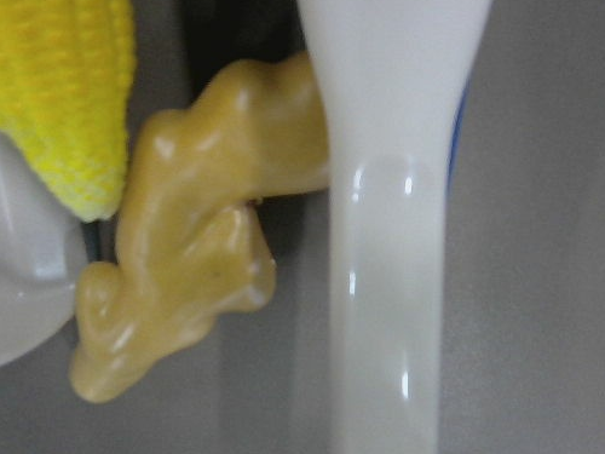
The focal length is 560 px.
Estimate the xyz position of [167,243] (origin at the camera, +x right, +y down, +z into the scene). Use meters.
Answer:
(-0.034, 0.004, 0.143)

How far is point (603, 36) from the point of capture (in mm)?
158

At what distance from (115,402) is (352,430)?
0.129m

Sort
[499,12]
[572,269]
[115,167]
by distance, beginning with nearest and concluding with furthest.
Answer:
[115,167] < [499,12] < [572,269]

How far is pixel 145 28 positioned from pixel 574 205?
143mm

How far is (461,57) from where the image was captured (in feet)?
0.298

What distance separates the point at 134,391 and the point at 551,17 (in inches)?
7.23

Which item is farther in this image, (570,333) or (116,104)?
(570,333)

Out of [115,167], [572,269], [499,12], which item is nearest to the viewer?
[115,167]

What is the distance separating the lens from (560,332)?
0.663 ft

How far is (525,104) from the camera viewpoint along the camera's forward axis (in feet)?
0.543

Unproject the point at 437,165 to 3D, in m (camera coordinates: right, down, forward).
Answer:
(0.023, -0.011, 0.095)

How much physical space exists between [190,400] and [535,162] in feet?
0.477

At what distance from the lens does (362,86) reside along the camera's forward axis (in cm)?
9.0

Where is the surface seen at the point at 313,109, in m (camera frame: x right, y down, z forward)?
(0.003, -0.026, 0.122)

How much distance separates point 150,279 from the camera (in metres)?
0.149

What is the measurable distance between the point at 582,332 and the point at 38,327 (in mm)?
184

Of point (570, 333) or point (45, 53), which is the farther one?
point (570, 333)

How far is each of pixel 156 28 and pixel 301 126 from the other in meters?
0.059

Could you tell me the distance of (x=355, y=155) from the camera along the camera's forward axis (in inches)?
3.72

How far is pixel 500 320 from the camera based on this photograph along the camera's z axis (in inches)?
7.82

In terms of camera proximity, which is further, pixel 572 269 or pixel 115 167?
pixel 572 269

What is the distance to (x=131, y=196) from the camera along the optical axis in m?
0.138
